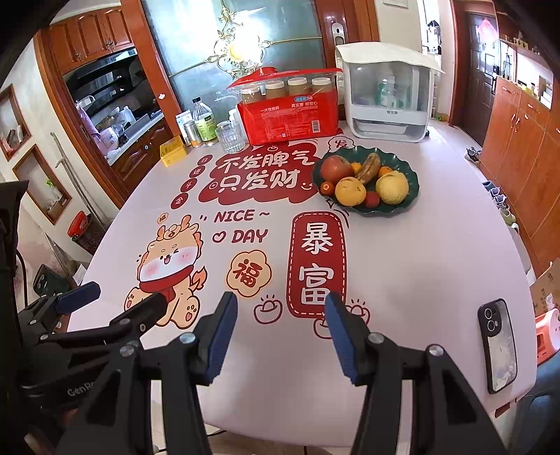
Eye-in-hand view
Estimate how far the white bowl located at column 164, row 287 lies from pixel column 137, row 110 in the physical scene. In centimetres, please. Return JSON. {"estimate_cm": null}
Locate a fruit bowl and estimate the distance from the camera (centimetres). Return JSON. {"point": [413, 196], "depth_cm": 35.7}
